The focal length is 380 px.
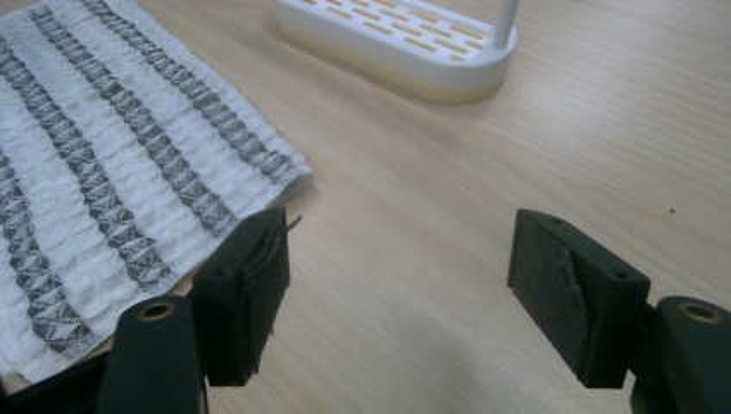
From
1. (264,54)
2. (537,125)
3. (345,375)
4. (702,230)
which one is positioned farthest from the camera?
(264,54)

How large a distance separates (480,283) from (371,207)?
0.189 ft

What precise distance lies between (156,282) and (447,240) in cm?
12.3

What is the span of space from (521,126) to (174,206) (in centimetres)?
17.9

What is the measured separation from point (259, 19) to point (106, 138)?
0.132 metres

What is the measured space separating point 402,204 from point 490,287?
0.053m

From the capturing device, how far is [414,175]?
183 millimetres

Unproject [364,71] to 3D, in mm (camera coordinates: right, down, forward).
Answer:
(0, -83, 227)

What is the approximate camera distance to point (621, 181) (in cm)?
17.6

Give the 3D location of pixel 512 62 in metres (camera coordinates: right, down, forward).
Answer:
(0.092, -0.089, 0.229)

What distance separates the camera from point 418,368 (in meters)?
0.135

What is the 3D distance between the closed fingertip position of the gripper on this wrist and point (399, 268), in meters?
0.047

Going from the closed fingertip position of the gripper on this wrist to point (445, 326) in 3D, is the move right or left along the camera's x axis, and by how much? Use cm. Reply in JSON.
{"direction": "right", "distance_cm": 2.2}

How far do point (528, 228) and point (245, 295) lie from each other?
0.219 feet

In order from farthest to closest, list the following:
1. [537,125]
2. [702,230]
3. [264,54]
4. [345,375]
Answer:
[264,54]
[537,125]
[702,230]
[345,375]

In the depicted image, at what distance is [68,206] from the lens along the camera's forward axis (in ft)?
0.578

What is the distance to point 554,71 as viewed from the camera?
0.731ft

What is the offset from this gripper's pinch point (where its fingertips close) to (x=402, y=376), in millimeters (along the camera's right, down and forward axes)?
(5, 52, 21)

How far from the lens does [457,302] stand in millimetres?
147

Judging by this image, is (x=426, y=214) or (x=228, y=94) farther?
(x=228, y=94)

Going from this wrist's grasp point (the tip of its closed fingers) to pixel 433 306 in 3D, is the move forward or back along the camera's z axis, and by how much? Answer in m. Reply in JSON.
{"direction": "forward", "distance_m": 0.034}

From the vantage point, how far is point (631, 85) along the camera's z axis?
214 millimetres

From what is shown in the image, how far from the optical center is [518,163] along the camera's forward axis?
185 mm

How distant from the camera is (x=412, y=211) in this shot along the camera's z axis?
0.171m

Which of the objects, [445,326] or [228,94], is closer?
[445,326]

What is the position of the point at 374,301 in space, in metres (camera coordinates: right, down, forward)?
(0.004, 0.037, 0.149)

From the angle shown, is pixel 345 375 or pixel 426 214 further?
pixel 426 214
